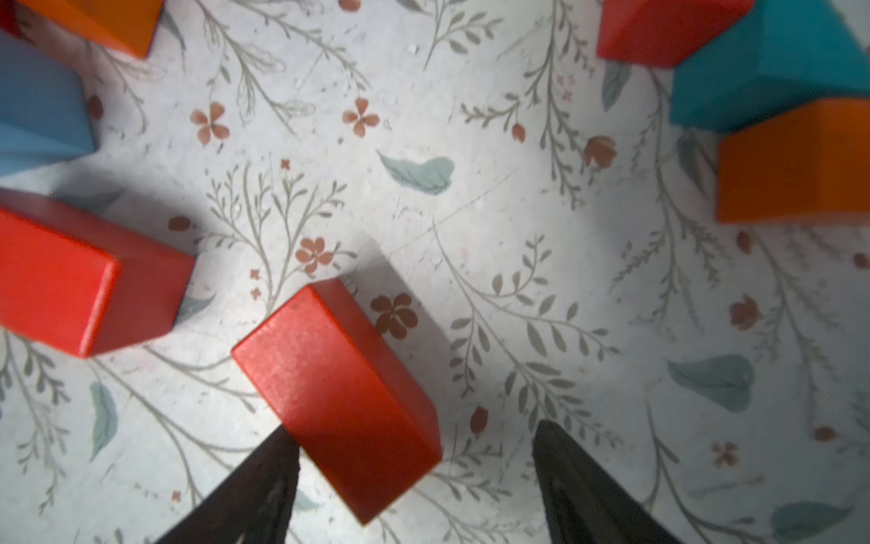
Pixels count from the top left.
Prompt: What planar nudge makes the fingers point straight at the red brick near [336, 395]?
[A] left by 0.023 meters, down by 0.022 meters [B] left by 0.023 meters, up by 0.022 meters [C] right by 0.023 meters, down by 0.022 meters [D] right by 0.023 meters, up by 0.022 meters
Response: [B]

